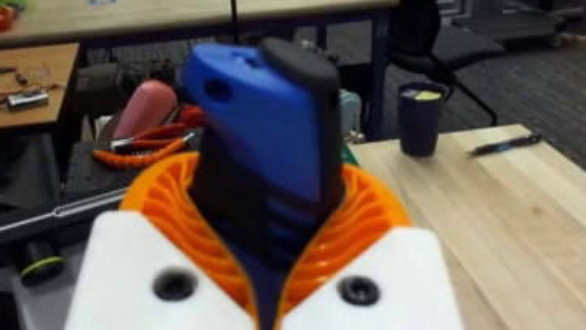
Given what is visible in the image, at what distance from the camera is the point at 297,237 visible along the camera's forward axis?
11.7 centimetres

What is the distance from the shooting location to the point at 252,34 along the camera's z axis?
1.930m

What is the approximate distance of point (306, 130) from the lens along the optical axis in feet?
0.359

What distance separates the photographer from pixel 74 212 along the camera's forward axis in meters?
0.247

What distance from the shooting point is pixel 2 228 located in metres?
0.239

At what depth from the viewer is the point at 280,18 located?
1888mm
